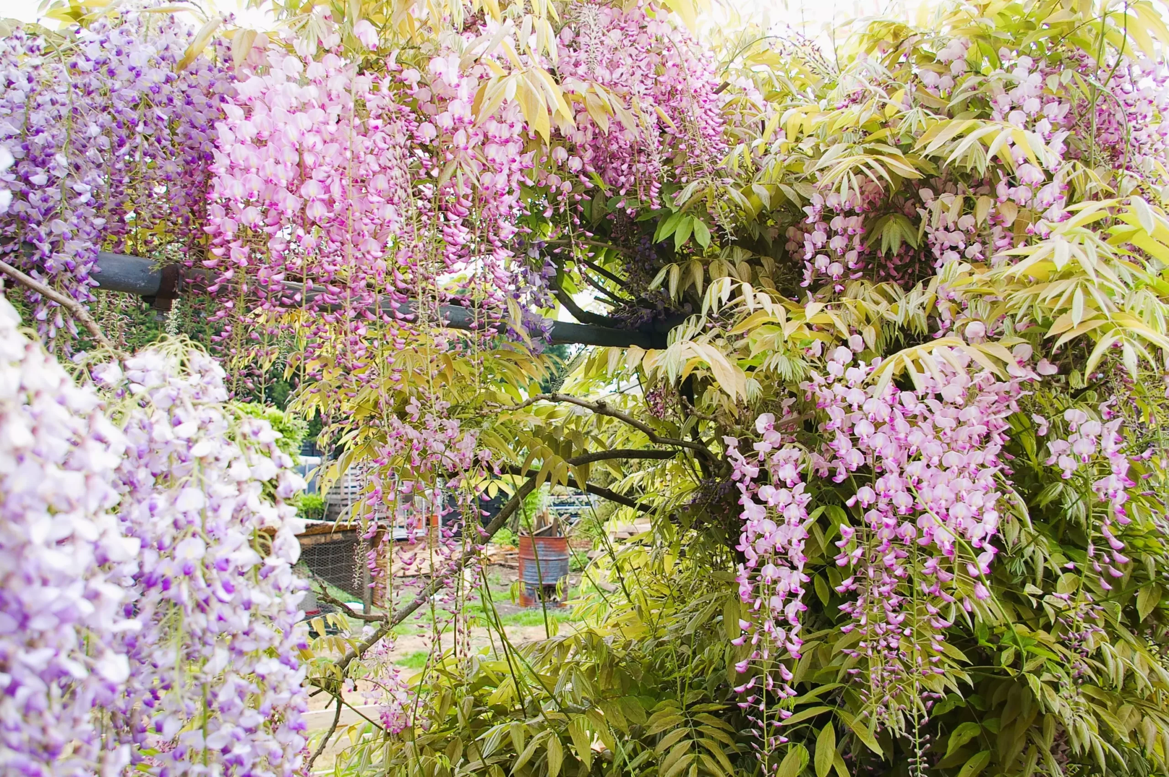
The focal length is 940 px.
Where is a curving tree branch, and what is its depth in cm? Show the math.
Pixel: (620, 416)
Endpoints: (503, 406), (713, 454)
Apparent size = √((713 − 503)² + (454 − 406)²) = 215 px
Real size ≈ 39.9 cm
Depth = focal length × real size / apparent size = 940 × 39.9 / 215 = 174.4 cm
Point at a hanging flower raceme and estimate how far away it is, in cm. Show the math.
Pixel: (914, 501)
Endpoints: (893, 722), (939, 351)
Apparent size = √((939 − 893)² + (722 − 351)²) = 374 px
Real size ≈ 52.7 cm
Depth = focal length × real size / apparent size = 940 × 52.7 / 374 = 132.5 cm
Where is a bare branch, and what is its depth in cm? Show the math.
Pixel: (471, 552)
Endpoints: (338, 661), (672, 451)
Apparent size = √((672 − 338)² + (661 − 451)²) = 395 px
Real size ≈ 63.5 cm
Depth = focal length × real size / apparent size = 940 × 63.5 / 395 = 151.1 cm
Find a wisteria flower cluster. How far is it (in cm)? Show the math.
Pixel: (206, 573)
Endpoints: (178, 341), (230, 773)
Apparent size = √((230 − 178)² + (773 − 341)²) = 435 px
Real size ≈ 39.0 cm
Depth = focal length × real size / apparent size = 940 × 39.0 / 435 = 84.3 cm
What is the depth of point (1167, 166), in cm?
160.1
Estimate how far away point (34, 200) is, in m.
1.115
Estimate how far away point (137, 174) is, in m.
1.241
